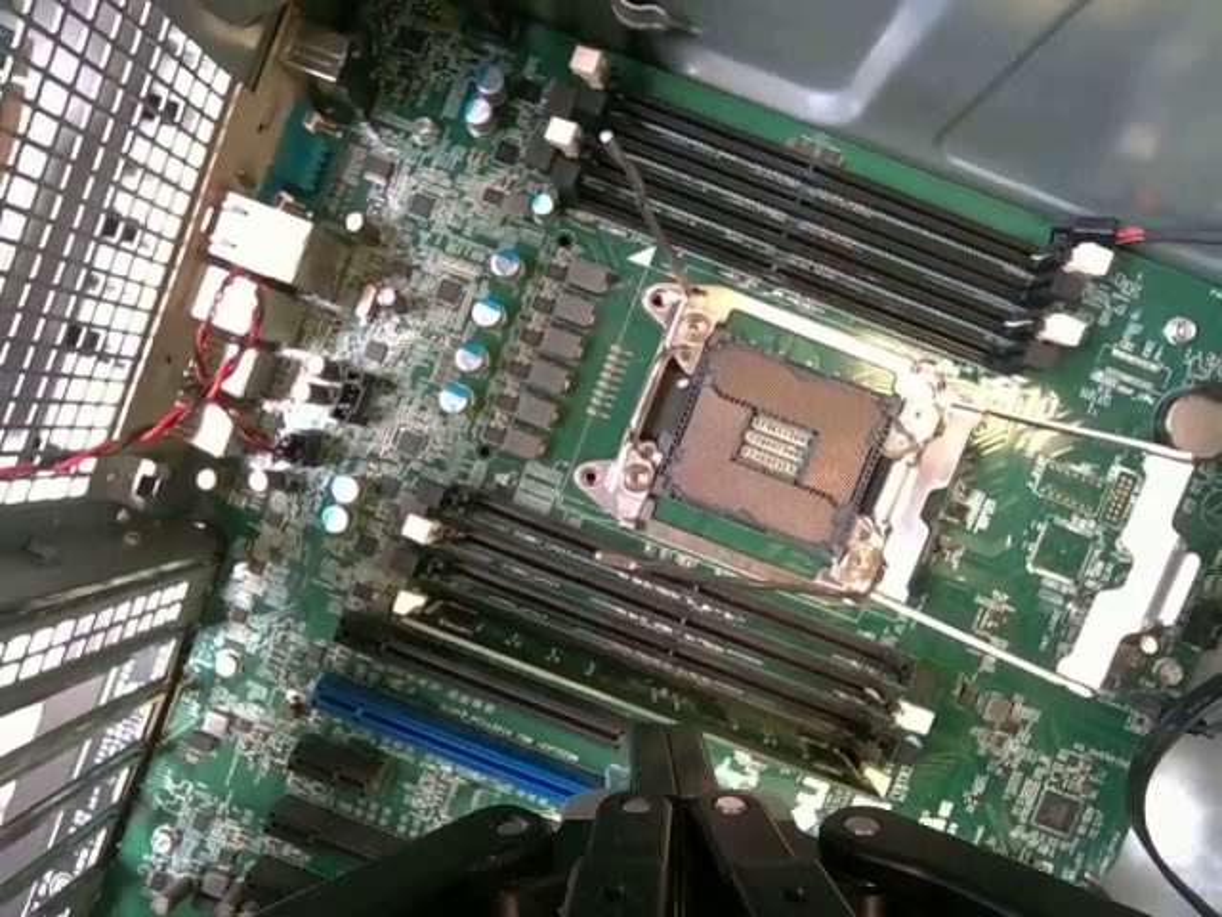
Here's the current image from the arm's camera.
Question: Grasp planning: width of the CPU socket? (in cm)
Answer: 5.8 centimetres.

Question: Distance of the CPU socket from the lens? (in cm)
Answer: 22.3 centimetres.

